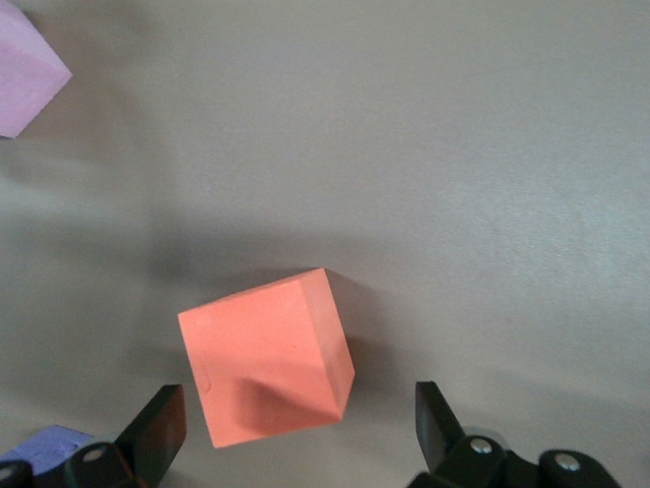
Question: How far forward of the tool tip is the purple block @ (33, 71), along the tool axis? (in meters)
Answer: Roughly 0.083 m.

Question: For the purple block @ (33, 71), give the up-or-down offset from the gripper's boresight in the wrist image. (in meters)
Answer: Approximately 0.153 m up.

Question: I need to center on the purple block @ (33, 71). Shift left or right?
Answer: The purple block @ (33, 71)? left.

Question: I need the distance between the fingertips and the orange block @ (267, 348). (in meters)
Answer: The fingertips are 0.022 m from the orange block @ (267, 348).

